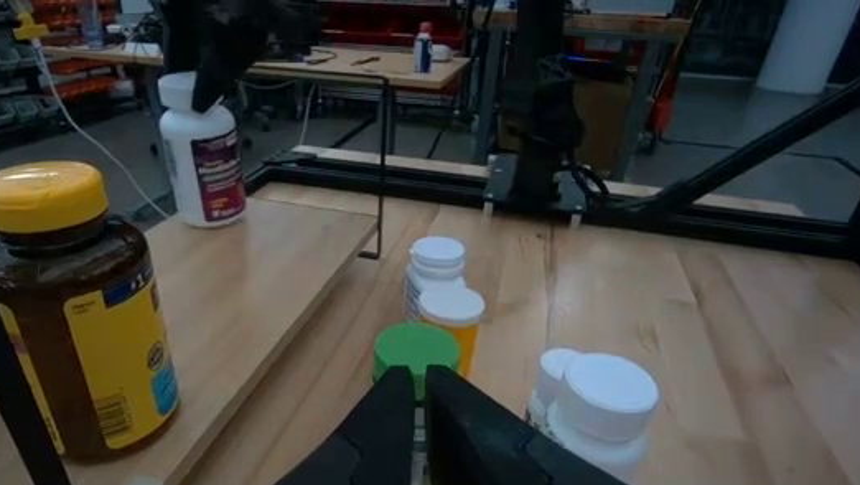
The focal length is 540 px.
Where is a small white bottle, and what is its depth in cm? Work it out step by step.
Position in the image: (437, 253)
Opposite edges: (406, 278), (463, 278)
Apparent span = 463 - 406 = 57 px
Physical span ≈ 4.3 cm
Distance = focal length × physical span / apparent span = 540 × 4.3 / 57 = 40.7 cm
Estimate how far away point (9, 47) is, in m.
3.429
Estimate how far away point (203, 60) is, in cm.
42.4
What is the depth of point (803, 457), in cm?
34.5
